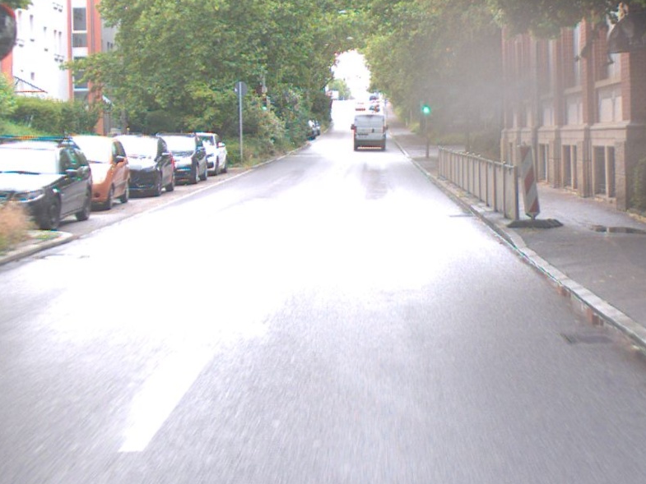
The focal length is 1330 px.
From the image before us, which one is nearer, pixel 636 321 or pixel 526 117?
pixel 636 321

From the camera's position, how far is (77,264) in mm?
16550

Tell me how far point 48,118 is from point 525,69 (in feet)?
69.0

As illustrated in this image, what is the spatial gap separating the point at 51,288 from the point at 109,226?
994cm

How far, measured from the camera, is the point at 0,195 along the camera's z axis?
62.8ft

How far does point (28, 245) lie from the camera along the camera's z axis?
18.1 metres

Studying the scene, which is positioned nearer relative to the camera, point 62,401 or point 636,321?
point 62,401

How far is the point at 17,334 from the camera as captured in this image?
1102 cm

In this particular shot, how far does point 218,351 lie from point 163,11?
43.7 m

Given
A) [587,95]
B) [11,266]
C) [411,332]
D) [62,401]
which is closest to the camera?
[62,401]

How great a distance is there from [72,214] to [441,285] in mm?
11961

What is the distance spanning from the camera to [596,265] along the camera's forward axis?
15616 mm

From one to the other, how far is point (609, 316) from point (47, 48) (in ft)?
209

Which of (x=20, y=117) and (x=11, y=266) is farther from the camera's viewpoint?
(x=20, y=117)

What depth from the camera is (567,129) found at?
30.9 m

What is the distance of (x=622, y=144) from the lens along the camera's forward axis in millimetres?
23210

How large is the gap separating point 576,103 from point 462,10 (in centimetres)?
1994

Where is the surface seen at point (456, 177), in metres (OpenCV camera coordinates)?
(3.69, -1.69, 36.77)

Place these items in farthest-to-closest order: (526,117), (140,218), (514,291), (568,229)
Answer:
1. (526,117)
2. (140,218)
3. (568,229)
4. (514,291)

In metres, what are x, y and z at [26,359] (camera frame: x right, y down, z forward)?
(-2.10, 0.79, 9.72)

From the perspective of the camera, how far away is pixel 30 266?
644 inches

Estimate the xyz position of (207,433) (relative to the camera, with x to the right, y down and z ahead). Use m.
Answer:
(-0.60, 0.96, 7.14)

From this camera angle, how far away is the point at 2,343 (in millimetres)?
10428
